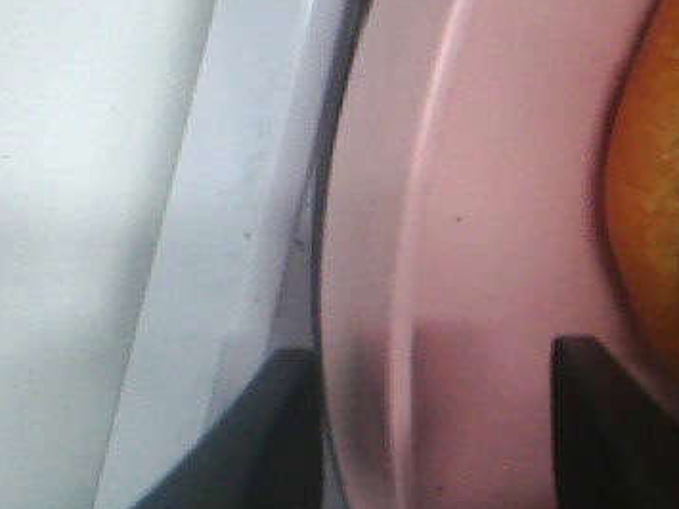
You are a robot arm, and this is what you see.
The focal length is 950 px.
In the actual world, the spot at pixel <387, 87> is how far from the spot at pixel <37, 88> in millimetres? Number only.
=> 81
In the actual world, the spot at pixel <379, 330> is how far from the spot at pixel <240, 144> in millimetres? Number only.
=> 48
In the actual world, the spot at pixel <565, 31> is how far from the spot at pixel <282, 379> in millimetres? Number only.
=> 86
